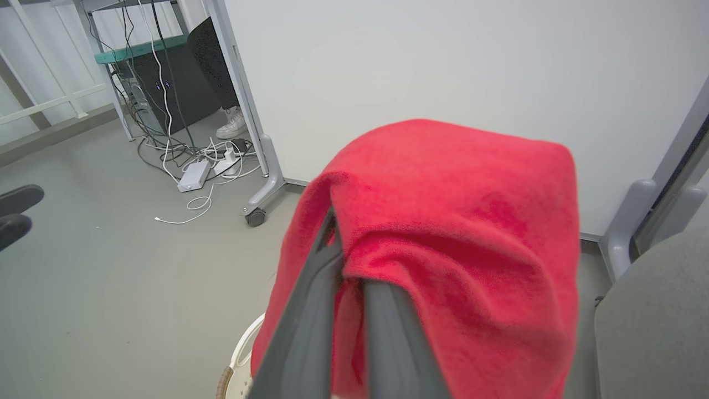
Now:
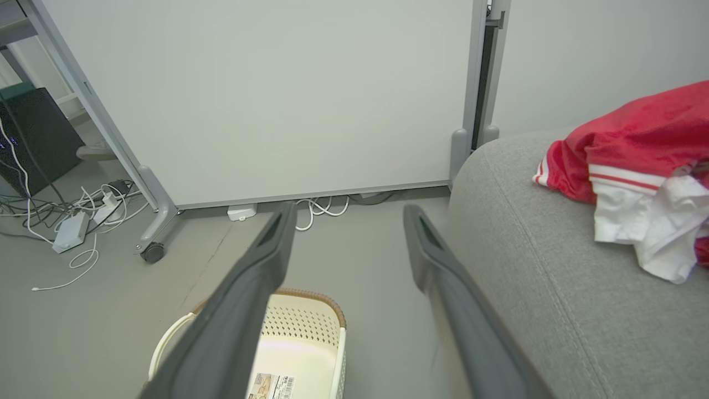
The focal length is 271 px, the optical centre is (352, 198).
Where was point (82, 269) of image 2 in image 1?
[195, 213]
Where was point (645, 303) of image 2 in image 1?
out of view
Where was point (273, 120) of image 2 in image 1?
[404, 117]
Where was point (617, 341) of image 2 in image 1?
out of view
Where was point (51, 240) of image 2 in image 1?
[177, 179]
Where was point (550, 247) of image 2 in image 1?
out of view
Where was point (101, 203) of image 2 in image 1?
[222, 155]
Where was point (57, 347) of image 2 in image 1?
[160, 280]
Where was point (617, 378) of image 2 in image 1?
out of view
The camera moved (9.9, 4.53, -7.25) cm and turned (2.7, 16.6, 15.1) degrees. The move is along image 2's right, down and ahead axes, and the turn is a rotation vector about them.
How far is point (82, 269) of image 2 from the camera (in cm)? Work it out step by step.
Match in image 1: (195, 213)
Lens distortion: too large to triangulate
Depth: about 86.1 cm
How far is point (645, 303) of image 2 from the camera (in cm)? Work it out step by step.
Match in image 1: out of view, so can't triangulate
Depth: about 19.2 cm
